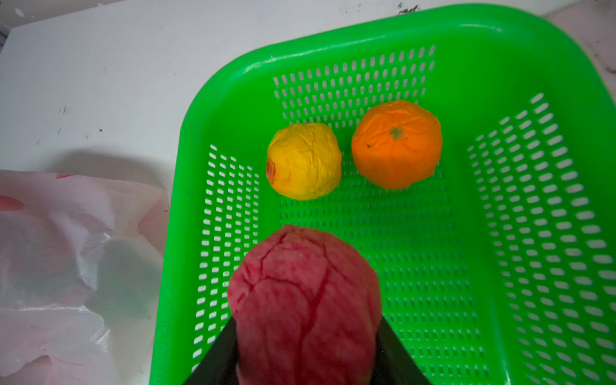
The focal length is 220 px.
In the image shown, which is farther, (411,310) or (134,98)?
(134,98)

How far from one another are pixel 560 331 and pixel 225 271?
0.228 metres

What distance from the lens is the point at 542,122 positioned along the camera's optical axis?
0.455 ft

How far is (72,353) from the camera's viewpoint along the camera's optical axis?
162mm

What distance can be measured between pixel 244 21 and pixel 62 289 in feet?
1.194

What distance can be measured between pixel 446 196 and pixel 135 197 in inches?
12.61

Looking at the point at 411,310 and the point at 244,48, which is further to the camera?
the point at 244,48

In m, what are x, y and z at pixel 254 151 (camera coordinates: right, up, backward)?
(-0.054, 0.036, -0.223)

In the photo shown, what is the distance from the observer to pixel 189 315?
137 millimetres

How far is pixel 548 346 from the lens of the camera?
14.1 cm

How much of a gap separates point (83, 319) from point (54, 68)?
478mm

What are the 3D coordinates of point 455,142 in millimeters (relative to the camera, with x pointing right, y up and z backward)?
(145, 43, -211)

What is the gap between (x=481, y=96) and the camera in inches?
6.82

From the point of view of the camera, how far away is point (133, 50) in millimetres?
362

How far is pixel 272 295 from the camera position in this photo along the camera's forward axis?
2.74 inches

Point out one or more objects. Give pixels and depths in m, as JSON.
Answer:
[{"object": "yellow fruit", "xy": [305, 161], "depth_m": 0.171}, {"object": "red fruit", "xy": [305, 293], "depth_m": 0.070}, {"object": "orange", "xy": [396, 144], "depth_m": 0.160}, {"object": "green tray", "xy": [366, 29], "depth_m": 0.160}]

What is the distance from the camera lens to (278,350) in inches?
2.49
